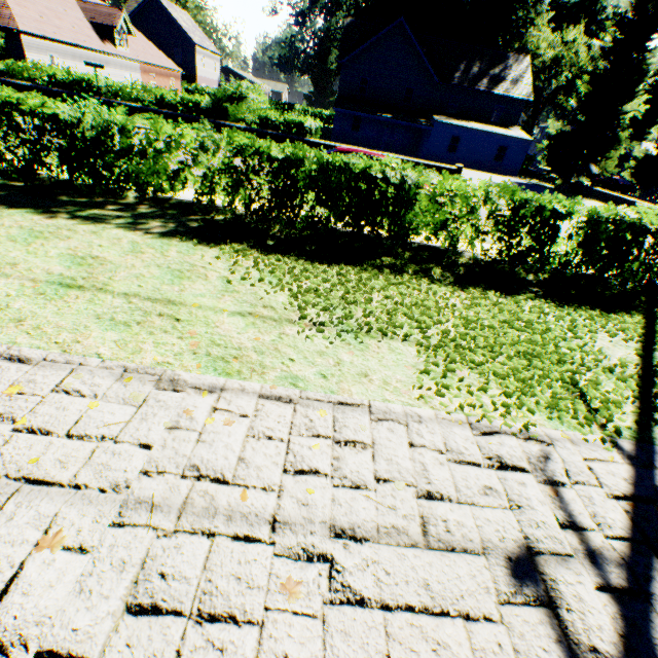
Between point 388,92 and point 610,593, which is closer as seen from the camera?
point 610,593

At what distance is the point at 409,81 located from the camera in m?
35.0

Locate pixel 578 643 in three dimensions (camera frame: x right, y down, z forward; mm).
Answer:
(1601, 2018, 2113)

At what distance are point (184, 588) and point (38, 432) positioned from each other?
1.79m

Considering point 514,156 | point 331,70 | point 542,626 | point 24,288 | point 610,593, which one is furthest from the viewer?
point 331,70

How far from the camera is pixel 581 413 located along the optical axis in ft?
13.2

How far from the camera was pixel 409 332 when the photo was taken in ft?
16.1

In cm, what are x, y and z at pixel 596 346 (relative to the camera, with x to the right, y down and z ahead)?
(456, 31, 560)

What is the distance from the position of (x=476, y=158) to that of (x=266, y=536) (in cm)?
4049

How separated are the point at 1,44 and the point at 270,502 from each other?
3329 cm

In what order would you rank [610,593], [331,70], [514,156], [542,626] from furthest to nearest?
[331,70] → [514,156] → [610,593] → [542,626]

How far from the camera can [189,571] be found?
6.84ft

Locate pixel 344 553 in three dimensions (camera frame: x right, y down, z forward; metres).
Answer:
(0.11, 1.58, 2.32)

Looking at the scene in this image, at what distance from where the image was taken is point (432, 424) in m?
3.48

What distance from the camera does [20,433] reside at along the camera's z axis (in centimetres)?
264

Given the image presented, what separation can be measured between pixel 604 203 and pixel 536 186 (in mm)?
5318

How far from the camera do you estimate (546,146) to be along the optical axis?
97.1 feet

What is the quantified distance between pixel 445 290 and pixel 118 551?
609cm

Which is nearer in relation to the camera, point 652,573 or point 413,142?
point 652,573

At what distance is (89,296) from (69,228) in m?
2.64

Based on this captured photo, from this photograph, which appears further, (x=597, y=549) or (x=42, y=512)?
(x=597, y=549)

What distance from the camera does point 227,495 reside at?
252 cm

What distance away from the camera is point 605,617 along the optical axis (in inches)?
89.0
